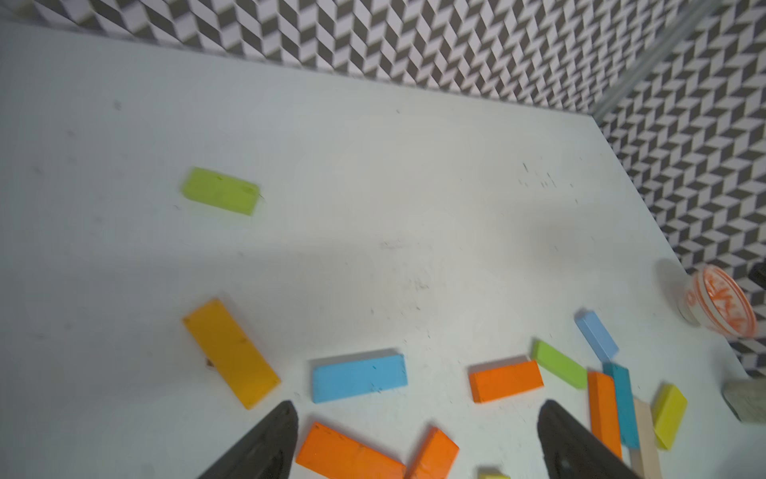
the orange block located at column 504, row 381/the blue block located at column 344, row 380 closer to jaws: the blue block
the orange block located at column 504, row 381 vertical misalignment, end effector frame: 16.6 centimetres down
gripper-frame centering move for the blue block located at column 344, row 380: 5.7 centimetres left, then 11.9 centimetres down
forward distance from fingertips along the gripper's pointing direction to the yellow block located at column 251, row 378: 9.5 centimetres
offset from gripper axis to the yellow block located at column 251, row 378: 13.1 centimetres left, then 10.0 centimetres down
